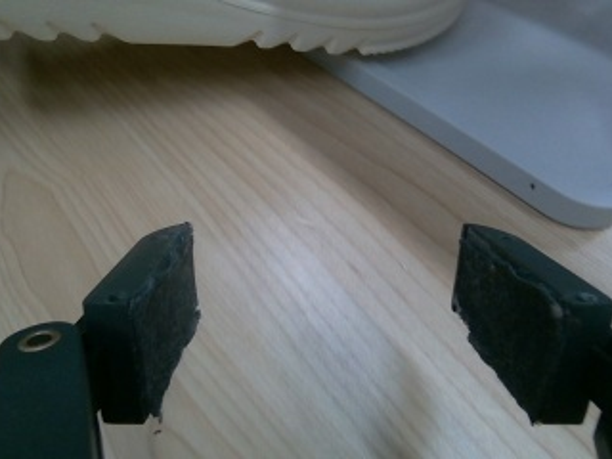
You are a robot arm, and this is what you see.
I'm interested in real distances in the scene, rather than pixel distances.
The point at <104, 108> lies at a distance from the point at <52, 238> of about 7.5 cm.
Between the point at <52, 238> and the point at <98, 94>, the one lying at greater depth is the point at <98, 94>.
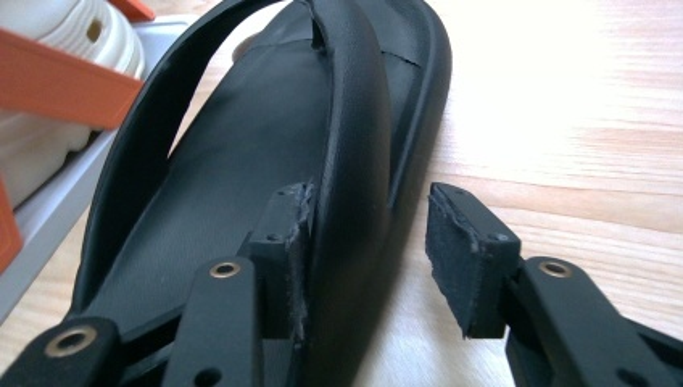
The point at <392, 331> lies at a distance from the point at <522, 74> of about 14.1 cm.
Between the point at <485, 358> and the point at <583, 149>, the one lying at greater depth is the point at <583, 149>.
